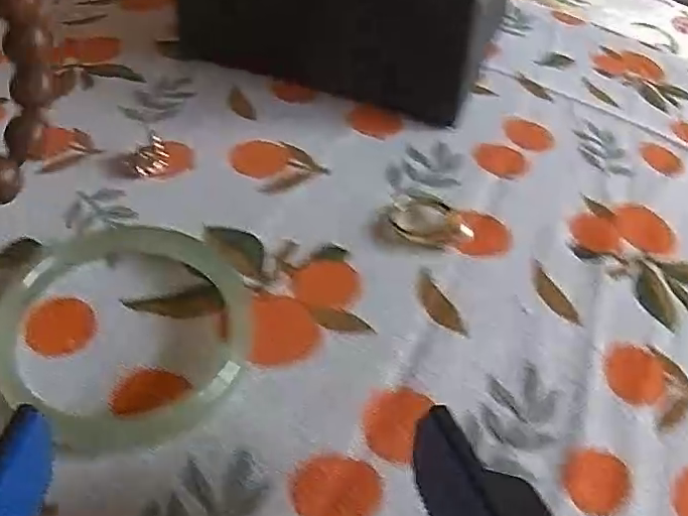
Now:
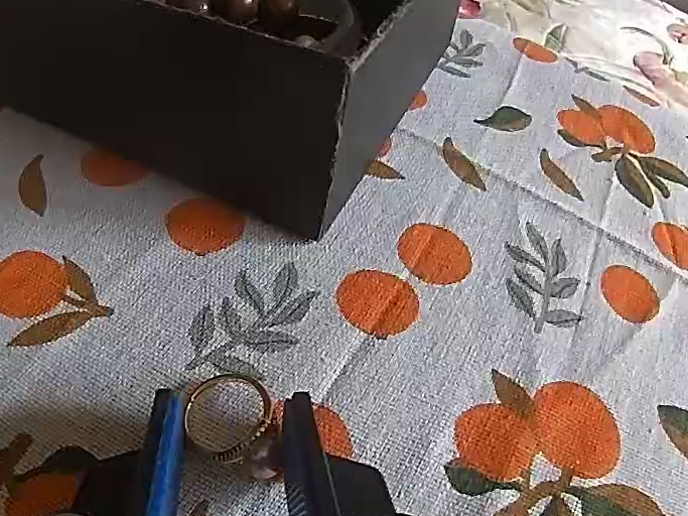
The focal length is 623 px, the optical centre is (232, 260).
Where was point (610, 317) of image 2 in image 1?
[651, 171]
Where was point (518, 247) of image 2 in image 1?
[581, 132]
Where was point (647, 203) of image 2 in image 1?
[663, 109]
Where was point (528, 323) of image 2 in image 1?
[598, 172]
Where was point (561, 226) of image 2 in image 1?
[607, 121]
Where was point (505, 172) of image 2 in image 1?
[562, 91]
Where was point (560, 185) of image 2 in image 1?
[601, 99]
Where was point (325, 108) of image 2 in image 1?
[462, 27]
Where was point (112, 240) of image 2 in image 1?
[313, 131]
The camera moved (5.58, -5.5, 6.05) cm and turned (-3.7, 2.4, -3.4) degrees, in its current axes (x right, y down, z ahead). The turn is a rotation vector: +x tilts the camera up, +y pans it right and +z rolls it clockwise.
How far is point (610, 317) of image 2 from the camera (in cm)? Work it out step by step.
Same point in image 1: (651, 171)
Lens distortion: too large to triangulate
Depth ≈ 15.0 cm
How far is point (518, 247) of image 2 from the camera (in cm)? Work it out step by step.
Same point in image 1: (581, 132)
Lens distortion: too large to triangulate
Depth ≈ 16.5 cm
